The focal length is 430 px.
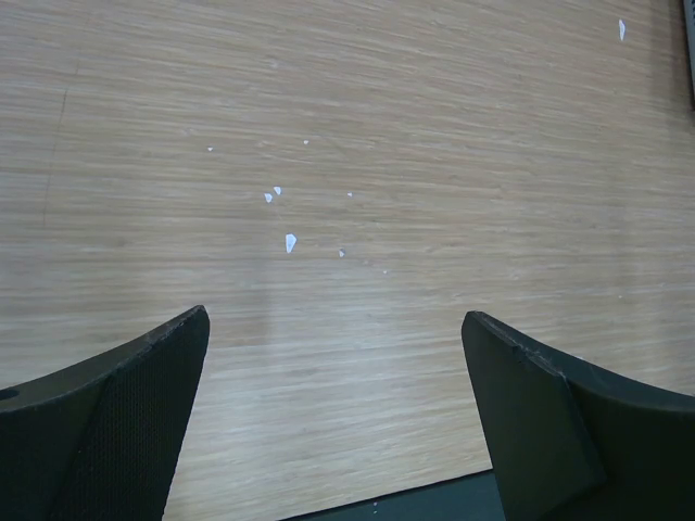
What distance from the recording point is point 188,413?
5.06 inches

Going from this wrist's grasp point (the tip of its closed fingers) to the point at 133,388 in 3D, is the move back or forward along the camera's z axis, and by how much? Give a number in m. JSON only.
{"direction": "back", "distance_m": 0.056}

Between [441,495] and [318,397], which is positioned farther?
[441,495]

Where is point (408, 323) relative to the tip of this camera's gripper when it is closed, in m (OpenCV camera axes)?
(0.059, 0.038, 0.246)

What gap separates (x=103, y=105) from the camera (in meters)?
0.32

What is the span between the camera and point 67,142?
11.96 inches

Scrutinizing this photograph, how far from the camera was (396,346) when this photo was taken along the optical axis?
1.275ft

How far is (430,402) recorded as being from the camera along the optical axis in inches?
15.63

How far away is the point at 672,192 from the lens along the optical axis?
0.56 meters

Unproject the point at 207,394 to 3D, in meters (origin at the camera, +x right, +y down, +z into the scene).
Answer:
(-0.107, 0.101, 0.324)

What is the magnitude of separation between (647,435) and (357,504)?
35.4 centimetres

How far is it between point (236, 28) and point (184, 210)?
0.535 ft

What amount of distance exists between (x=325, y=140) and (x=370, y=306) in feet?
0.50

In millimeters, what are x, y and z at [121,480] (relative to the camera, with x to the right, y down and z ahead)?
(-48, 46, 89)

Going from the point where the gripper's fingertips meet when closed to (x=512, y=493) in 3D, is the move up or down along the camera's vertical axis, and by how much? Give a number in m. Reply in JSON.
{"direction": "down", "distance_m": 0.041}

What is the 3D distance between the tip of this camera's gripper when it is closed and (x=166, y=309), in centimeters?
21.6

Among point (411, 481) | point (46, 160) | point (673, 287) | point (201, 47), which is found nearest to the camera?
point (46, 160)

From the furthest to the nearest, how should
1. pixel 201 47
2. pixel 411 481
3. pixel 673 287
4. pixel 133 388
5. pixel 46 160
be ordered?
1. pixel 673 287
2. pixel 411 481
3. pixel 201 47
4. pixel 46 160
5. pixel 133 388

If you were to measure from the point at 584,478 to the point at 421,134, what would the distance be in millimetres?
382

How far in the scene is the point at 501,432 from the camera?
0.11 metres

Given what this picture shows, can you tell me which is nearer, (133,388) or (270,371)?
(133,388)

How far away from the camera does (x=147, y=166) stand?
322mm

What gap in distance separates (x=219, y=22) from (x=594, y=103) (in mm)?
442

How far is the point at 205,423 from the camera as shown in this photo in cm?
32.2

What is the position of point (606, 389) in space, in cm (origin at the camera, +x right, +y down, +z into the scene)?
(4.7, 2.3, 7.7)

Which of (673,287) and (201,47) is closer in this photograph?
(201,47)

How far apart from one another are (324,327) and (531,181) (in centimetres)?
28.5
